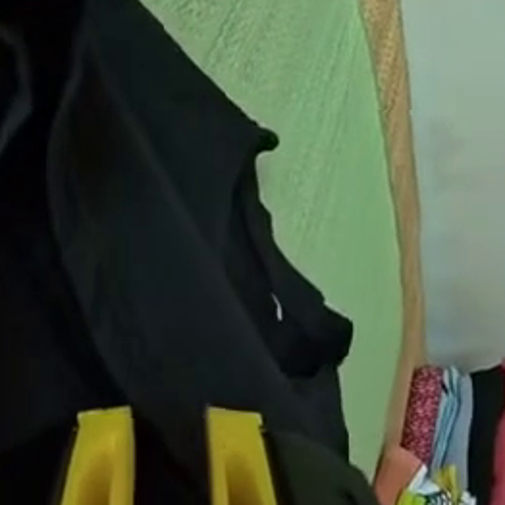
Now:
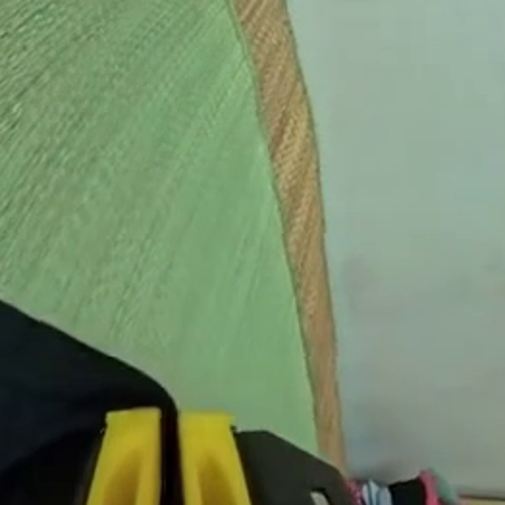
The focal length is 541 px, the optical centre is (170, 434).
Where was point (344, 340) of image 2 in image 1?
[427, 209]
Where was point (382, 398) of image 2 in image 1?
[465, 277]
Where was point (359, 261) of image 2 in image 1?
[444, 121]
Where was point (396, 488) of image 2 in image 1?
[477, 376]
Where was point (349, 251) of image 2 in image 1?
[434, 110]
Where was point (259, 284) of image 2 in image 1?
[349, 94]
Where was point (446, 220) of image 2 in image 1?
out of view
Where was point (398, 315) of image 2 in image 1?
[484, 183]
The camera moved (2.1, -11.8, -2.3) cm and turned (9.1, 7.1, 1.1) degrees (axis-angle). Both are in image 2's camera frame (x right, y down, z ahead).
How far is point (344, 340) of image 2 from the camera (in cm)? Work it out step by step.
Match in image 1: (427, 209)
Lens distortion: too large to triangulate
Estimated depth ≈ 131.6 cm
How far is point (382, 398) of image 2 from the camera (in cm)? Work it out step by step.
Match in image 1: (465, 277)
Lens distortion: too large to triangulate
Estimated depth ≈ 149.3 cm
